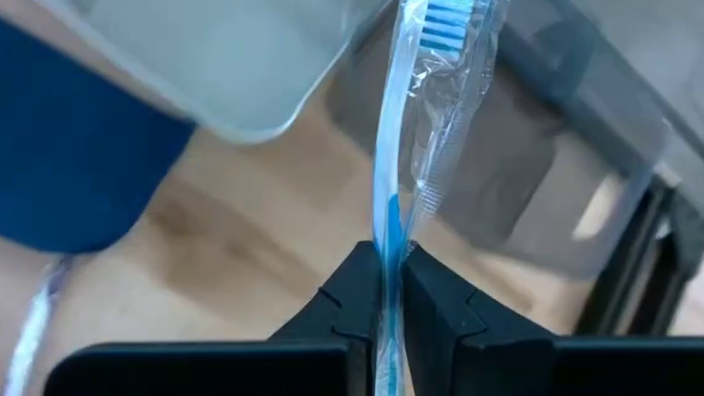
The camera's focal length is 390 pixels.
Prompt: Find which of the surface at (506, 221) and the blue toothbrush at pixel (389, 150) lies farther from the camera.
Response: The surface at (506, 221), I'd say.

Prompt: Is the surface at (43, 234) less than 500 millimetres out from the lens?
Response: Yes

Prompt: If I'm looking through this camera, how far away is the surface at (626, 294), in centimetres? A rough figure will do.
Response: Around 32 centimetres.

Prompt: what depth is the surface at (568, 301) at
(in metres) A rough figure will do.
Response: The depth is 0.32 metres.

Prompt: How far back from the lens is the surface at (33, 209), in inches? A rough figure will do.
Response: Its depth is about 8 inches.

